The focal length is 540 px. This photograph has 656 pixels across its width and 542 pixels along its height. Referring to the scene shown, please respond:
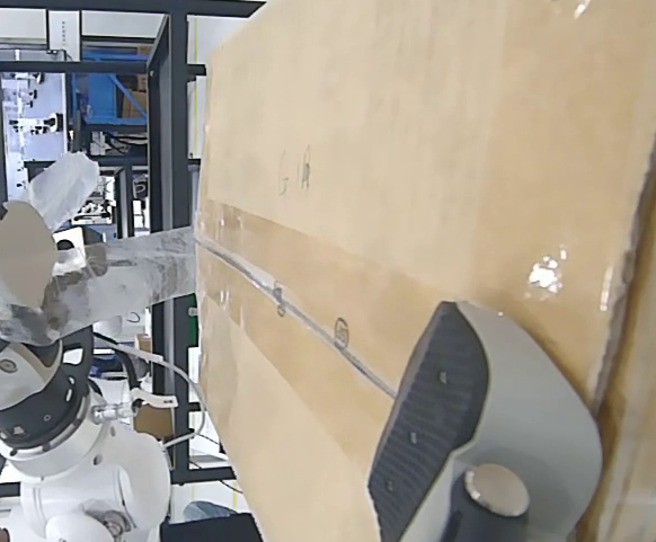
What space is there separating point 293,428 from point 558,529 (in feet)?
0.467

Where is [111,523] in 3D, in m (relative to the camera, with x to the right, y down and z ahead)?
(-0.154, 0.186, 0.363)

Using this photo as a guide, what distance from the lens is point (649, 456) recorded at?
94 mm

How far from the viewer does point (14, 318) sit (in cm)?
25.8

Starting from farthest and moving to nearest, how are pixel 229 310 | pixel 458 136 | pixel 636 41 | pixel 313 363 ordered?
pixel 229 310 → pixel 313 363 → pixel 458 136 → pixel 636 41

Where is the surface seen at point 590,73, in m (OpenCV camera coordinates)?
(0.038, -0.028, 0.089)

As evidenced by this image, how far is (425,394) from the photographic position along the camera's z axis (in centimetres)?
9.5

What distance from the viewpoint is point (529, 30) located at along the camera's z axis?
0.327ft

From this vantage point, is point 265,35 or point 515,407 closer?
point 515,407

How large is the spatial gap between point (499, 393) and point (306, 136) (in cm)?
13.1

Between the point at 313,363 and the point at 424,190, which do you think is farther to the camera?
the point at 313,363

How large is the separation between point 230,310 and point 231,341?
0.057 ft

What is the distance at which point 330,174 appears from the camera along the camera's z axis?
17.6 cm

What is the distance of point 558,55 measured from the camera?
0.310 ft

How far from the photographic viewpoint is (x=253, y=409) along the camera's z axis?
0.266 metres

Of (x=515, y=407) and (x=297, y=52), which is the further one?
(x=297, y=52)

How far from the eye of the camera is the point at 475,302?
4.48 inches

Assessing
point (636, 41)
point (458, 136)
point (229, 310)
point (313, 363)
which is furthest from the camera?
point (229, 310)

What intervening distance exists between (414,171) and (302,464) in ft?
0.414

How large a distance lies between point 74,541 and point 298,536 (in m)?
0.235

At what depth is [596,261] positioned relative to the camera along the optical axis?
0.291 feet

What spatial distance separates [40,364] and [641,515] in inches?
11.57

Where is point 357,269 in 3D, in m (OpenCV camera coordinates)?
(0.008, 0.001, 0.159)
